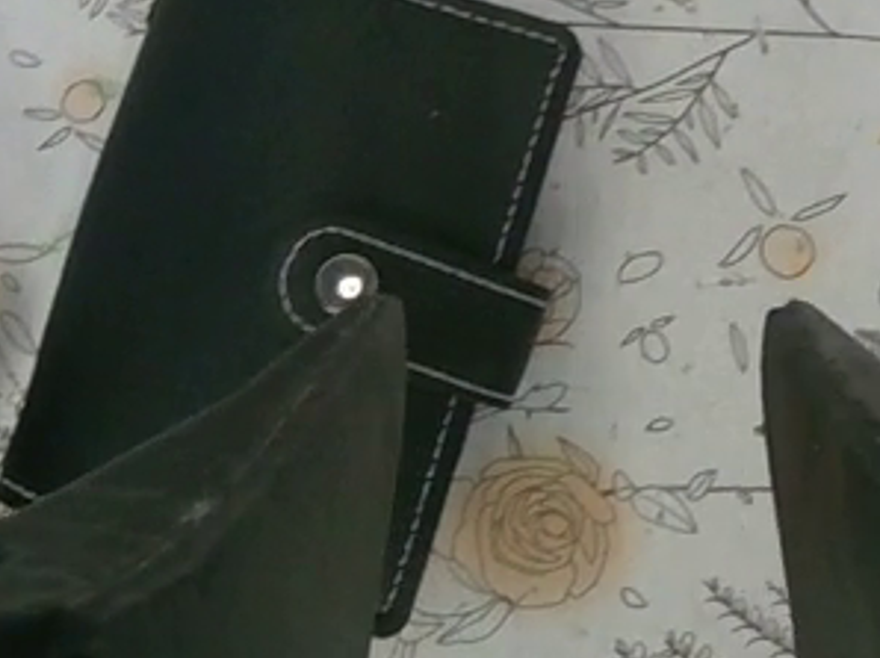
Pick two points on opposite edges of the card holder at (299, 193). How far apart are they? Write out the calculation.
Real span ≈ 8.2 cm
Edges: (84, 202), (529, 350)
Span in the image = √((529 − 84)² + (350 − 202)²) = 469 px
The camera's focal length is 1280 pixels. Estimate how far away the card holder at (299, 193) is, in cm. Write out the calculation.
Distance from the camera = focal length × real span ÷ span in the image = 1280 × 8.2 ÷ 469 = 22.4 cm
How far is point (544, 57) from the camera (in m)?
0.212
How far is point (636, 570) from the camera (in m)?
0.218
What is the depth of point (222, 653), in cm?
7.8
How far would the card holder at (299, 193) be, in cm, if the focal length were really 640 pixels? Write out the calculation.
Distance from the camera = focal length × real span ÷ span in the image = 640 × 8.2 ÷ 469 = 11.2 cm
